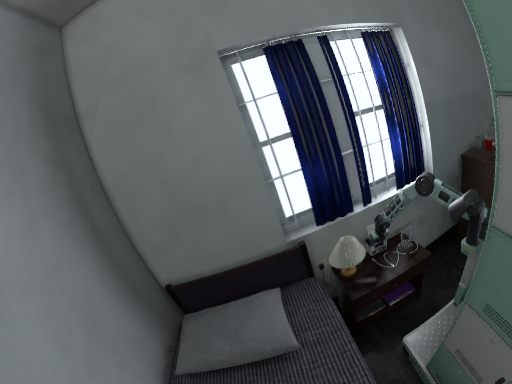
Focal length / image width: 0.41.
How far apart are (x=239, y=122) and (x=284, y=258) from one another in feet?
2.547

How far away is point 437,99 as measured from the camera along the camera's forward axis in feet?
3.303

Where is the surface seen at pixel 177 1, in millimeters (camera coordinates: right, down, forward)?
(-411, -997, 733)

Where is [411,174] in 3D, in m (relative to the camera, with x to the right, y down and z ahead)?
(1.065, -0.120, 1.175)

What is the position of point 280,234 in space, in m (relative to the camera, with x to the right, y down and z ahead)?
(0.137, 0.238, 1.164)

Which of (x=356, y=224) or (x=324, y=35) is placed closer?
(x=324, y=35)

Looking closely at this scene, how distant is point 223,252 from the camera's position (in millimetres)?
1164

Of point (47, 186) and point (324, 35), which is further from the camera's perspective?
point (324, 35)

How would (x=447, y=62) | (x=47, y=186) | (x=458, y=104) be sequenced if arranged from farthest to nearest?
(x=458, y=104) → (x=447, y=62) → (x=47, y=186)

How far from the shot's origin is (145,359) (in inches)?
27.99

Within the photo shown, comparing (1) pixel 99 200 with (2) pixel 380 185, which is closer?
(1) pixel 99 200

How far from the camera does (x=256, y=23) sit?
2.696 feet

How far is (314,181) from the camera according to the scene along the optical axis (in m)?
1.108

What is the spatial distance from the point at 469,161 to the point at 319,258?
1.487 meters

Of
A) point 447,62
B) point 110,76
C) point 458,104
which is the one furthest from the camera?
point 458,104

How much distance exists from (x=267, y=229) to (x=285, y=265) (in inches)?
9.92

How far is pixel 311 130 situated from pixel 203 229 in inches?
30.38

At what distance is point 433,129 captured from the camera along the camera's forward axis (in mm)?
1069

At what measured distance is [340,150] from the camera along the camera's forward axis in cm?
107.1

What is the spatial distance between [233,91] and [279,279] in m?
1.105

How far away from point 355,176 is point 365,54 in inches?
31.63

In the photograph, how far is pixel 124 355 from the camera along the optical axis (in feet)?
2.001

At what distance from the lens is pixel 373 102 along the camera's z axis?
1114 mm
